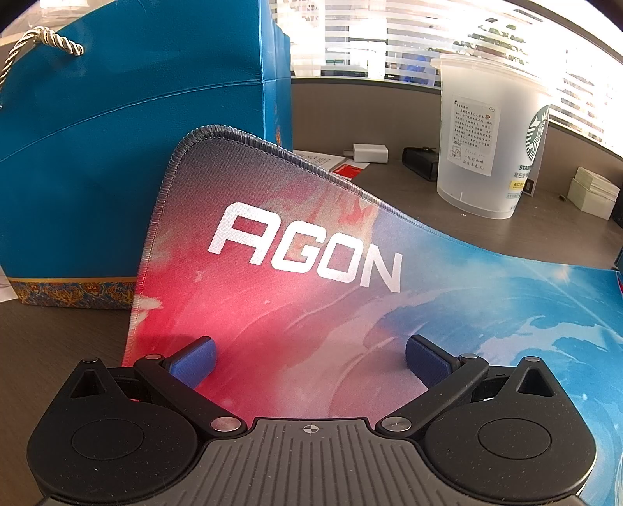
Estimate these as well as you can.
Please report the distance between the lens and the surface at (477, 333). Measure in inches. 6.3 inches.
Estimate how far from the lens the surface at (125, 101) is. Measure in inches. 3.8 inches.
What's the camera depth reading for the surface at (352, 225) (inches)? 6.8 inches.
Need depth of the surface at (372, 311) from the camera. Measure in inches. 7.0 inches.
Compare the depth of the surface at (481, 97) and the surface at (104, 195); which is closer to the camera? The surface at (104, 195).
